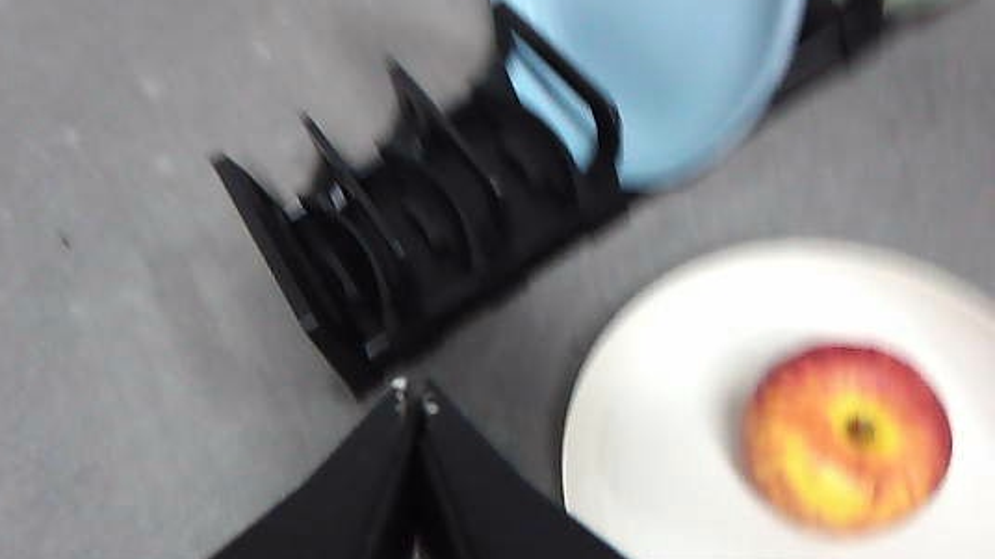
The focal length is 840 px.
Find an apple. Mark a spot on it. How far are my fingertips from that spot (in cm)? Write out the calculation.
Where the fingertips would meet: pixel (414, 409), depth ≈ 13.3 cm
Apple: pixel (849, 442), depth ≈ 30.0 cm
Ahead = object depth − fingertip depth = 30.0 − 13.3 = 16.7 cm
Right of the fingertips ≈ 15.4 cm
Down from the fingertips ≈ 4.5 cm
Distance = √(ahead² + right² + down²) = √(16.7² + 15.4² + 4.5²) = 23.2 cm
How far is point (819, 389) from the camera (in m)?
0.31
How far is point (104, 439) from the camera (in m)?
0.45
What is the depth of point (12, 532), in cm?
43.7
